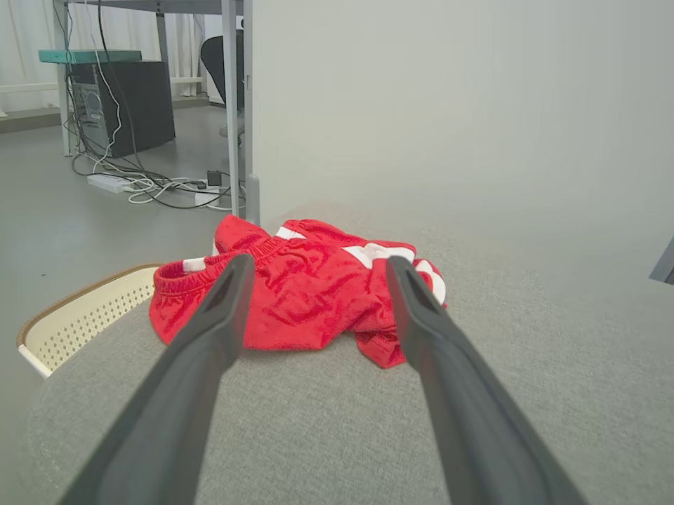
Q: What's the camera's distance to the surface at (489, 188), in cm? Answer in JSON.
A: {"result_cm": 75.6}
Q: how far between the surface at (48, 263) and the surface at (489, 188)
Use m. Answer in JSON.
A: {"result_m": 1.346}
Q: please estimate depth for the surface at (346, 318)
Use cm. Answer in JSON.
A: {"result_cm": 27.9}
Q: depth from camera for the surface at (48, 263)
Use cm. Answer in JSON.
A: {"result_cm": 109.4}
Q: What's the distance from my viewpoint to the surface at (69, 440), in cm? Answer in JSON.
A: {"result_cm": 21.1}
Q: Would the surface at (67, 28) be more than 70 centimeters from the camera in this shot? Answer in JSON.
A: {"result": true}
